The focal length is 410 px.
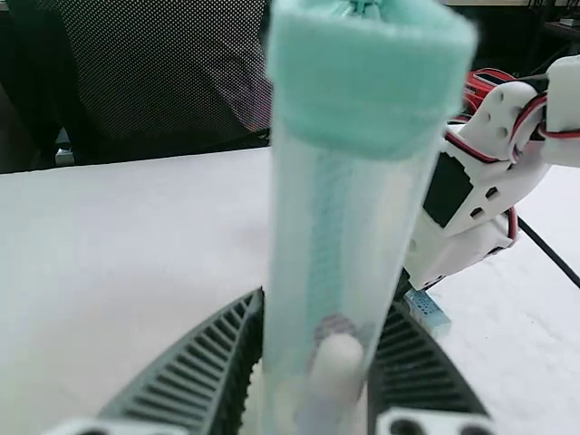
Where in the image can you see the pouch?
(353, 182)

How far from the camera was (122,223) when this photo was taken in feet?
1.218

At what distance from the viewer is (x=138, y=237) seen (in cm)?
35.5

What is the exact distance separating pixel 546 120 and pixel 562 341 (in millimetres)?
165

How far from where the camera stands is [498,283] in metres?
0.304

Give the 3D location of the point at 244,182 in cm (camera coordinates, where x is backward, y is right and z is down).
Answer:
(-41.8, -4.7, -4.2)

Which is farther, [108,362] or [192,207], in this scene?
[192,207]

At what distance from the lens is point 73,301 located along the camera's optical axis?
30.1 centimetres

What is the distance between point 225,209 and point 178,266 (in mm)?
80

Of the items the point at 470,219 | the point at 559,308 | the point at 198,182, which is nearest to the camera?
the point at 470,219

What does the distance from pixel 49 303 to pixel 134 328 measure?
0.247ft

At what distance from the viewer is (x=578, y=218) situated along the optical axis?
1.171 feet

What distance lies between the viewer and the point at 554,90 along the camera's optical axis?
16.1 centimetres

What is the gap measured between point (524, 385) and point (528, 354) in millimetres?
24

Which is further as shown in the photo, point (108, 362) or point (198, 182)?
point (198, 182)

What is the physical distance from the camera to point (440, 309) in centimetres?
28.0

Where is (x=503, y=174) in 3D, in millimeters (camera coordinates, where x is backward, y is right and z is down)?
(-189, 98, -23)

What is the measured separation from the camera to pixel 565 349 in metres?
0.258
